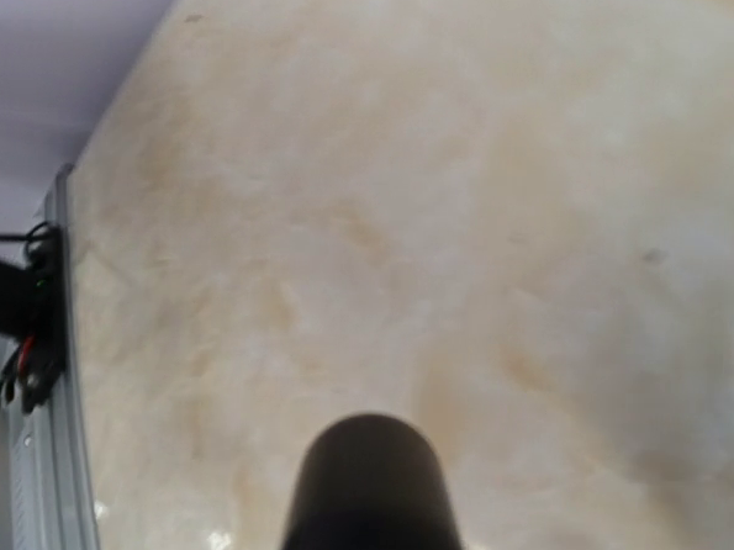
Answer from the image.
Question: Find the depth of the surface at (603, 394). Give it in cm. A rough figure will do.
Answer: 15

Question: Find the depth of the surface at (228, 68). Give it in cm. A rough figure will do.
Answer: 41

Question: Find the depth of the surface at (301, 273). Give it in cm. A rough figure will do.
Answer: 26

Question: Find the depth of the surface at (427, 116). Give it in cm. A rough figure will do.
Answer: 24

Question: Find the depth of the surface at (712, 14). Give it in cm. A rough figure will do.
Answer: 17

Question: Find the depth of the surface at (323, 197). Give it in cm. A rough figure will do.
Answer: 27

